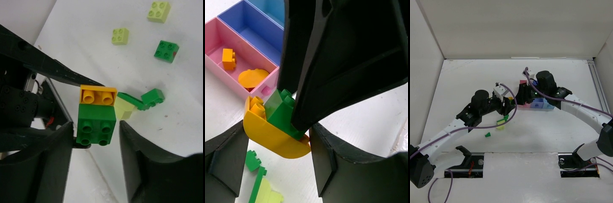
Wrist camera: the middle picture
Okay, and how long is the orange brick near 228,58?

About 45 mm.

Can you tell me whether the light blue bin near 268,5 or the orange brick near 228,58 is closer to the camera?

The orange brick.

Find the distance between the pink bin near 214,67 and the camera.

About 323 mm.

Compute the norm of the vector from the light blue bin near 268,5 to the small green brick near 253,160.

About 367 mm.

